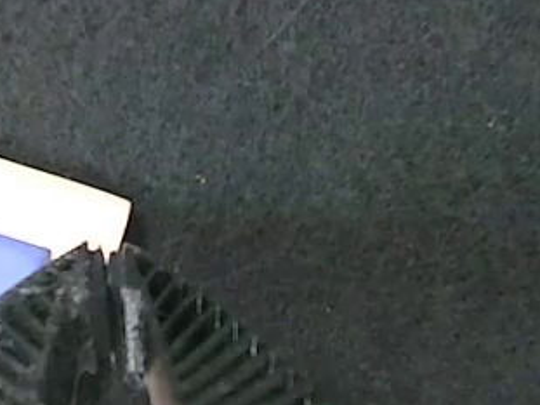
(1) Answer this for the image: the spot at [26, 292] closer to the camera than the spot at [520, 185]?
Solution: yes
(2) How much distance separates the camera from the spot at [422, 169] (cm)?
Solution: approximately 14.0 cm
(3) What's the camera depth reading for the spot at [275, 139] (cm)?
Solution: approximately 13.6 cm
